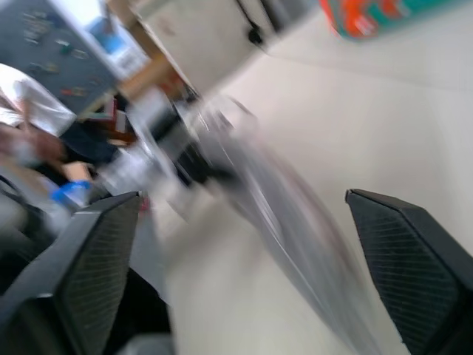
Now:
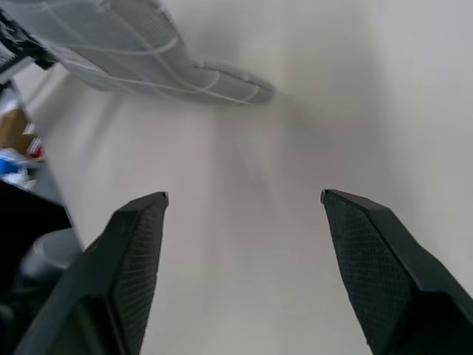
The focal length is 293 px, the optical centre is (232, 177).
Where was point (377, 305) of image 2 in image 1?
on the gripper
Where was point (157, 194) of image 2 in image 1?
on the gripper
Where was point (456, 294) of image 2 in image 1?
on the gripper
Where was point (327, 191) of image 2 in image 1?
on the gripper
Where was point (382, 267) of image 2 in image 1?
on the gripper
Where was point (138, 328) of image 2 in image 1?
on the gripper
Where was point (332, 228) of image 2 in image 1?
on the gripper
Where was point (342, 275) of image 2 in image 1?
on the gripper
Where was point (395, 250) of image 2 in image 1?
on the gripper
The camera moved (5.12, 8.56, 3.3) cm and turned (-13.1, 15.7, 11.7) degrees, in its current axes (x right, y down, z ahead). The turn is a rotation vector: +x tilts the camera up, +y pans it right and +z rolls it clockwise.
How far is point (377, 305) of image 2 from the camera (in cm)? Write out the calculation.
Same point in image 1: it moves with the camera, so can't triangulate
Estimated depth ≈ 6.5 cm
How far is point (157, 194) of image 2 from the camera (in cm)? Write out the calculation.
Same point in image 1: it moves with the camera, so can't triangulate
Estimated depth ≈ 9.8 cm
